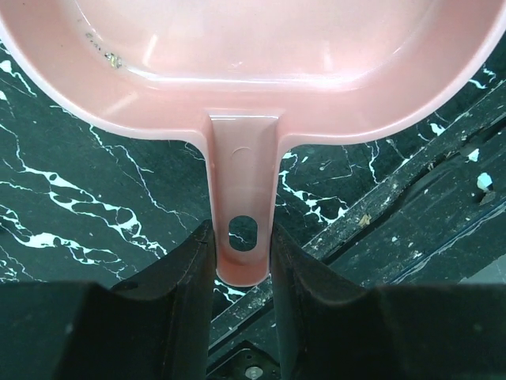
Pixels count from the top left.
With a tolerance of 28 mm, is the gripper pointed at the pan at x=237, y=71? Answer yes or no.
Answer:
No.
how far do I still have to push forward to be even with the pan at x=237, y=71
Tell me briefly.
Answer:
Around 32 mm to go.
